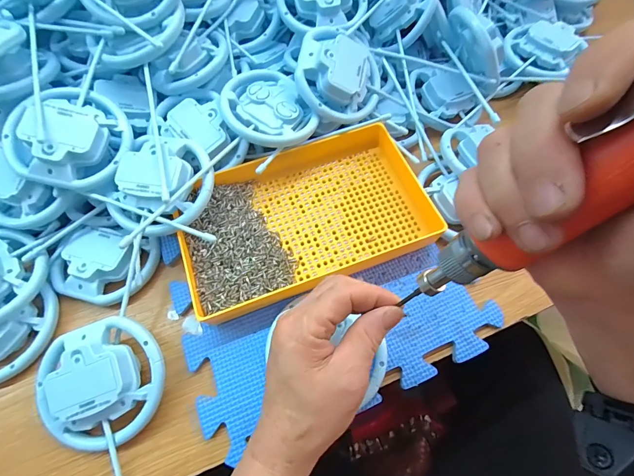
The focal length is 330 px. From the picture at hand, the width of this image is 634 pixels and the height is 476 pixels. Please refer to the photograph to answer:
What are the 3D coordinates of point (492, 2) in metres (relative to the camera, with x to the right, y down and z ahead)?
(0.265, -0.354, 0.505)

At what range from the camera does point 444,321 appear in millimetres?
318

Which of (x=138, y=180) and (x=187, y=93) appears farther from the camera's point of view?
(x=187, y=93)

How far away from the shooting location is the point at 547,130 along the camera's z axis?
11.5 centimetres

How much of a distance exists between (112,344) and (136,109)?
0.240m

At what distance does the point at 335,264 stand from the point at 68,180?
256mm

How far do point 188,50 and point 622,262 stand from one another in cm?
39.4

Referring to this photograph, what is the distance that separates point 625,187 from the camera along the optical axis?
11.3 cm

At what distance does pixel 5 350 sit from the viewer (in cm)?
30.2

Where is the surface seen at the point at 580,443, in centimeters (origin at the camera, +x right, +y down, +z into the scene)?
(14.4, 11.2, 18.5)

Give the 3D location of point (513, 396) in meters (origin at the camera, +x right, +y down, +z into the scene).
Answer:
(0.274, 0.221, 0.472)

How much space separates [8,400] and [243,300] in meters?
0.217

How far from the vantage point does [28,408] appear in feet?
0.946

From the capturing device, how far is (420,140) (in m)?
0.391

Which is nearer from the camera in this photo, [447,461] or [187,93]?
[187,93]

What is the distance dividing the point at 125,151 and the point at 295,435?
0.285 m

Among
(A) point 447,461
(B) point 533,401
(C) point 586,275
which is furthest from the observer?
(A) point 447,461

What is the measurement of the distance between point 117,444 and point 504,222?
12.63 inches

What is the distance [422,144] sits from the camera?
1.281 feet

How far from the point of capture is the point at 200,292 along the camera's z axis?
30.3cm

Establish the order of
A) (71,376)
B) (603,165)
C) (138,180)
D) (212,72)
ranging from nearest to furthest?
1. (603,165)
2. (71,376)
3. (138,180)
4. (212,72)

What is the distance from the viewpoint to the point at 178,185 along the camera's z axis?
12.04 inches

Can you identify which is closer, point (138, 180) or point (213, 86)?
point (138, 180)
